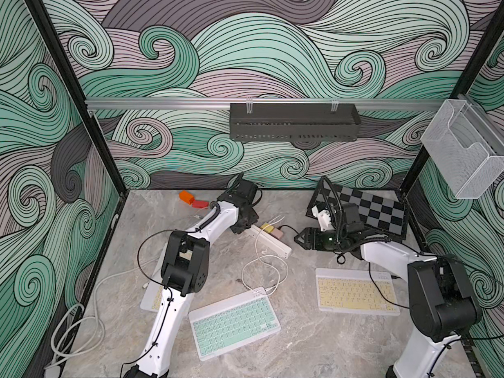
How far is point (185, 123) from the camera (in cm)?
105.2
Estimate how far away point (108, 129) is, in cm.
106.8
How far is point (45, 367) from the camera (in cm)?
79.9
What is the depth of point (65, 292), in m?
0.910
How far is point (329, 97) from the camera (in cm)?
97.5
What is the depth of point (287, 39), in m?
0.842
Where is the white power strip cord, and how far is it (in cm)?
(52, 373), 79.4 cm
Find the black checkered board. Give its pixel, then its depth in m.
(384, 213), 1.109 m
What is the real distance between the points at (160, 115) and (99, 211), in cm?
42.6
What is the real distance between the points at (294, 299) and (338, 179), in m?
0.569
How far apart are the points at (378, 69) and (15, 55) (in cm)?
98.0
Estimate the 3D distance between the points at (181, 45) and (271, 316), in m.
0.836
